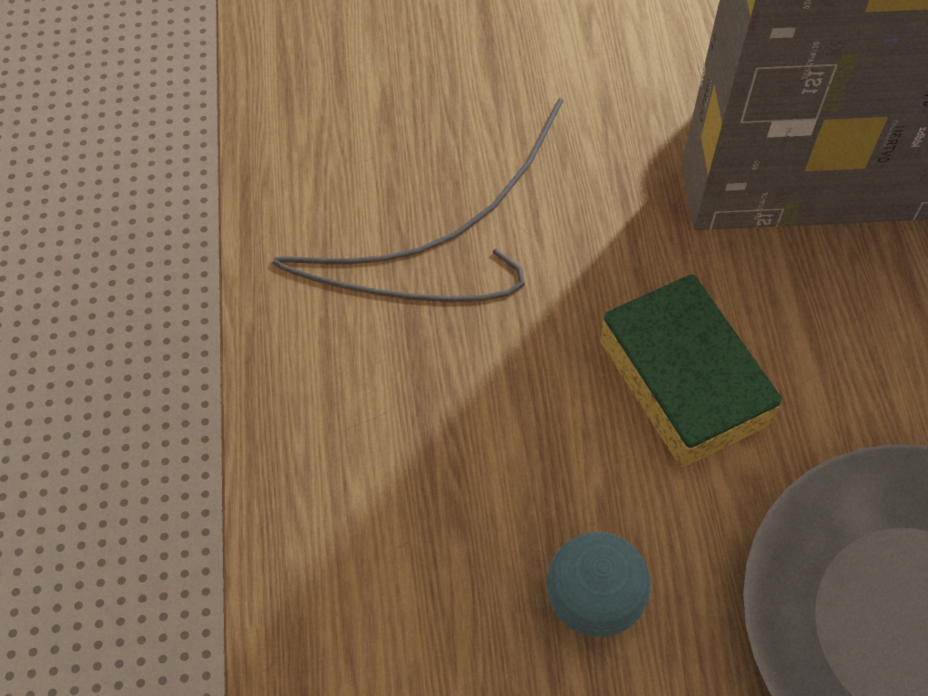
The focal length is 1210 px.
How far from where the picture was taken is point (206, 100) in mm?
2097

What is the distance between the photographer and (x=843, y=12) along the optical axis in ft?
2.10

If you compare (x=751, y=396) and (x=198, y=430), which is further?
(x=198, y=430)

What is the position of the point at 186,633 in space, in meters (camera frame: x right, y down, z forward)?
(-0.375, 0.386, 1.639)

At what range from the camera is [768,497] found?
719 millimetres

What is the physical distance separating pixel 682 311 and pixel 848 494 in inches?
5.70

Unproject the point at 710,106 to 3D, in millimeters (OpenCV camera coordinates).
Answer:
(151, -148, 743)

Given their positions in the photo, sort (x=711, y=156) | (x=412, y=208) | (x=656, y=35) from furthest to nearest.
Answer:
(x=656, y=35) > (x=412, y=208) > (x=711, y=156)

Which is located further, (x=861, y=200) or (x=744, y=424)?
(x=861, y=200)

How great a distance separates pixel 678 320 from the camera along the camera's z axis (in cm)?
73.9

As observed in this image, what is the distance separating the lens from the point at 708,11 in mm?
910

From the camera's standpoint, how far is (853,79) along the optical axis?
68.7cm

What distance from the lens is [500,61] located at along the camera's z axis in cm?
88.8

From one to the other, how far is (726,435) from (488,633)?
0.593 feet

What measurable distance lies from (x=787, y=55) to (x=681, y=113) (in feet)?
0.64

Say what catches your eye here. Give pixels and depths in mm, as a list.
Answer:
- sponge (689, 370): 722 mm

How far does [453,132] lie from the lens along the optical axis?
0.86 metres

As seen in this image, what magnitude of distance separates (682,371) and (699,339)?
25 mm
